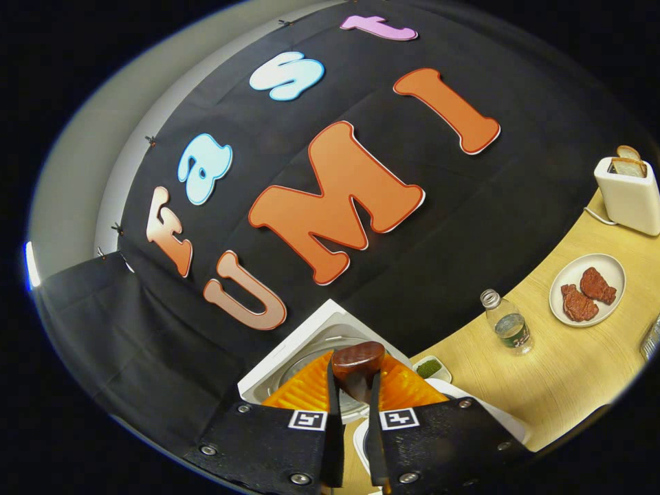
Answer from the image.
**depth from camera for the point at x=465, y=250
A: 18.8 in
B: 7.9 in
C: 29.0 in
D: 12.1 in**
A: 18.8 in

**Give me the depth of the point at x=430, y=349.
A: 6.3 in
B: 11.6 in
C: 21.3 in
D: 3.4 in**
C: 21.3 in

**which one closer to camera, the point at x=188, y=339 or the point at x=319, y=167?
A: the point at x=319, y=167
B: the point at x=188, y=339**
A: the point at x=319, y=167

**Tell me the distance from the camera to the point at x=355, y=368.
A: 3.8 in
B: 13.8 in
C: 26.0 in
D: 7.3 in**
A: 3.8 in

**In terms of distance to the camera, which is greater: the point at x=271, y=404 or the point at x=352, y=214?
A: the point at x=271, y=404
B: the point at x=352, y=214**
B: the point at x=352, y=214

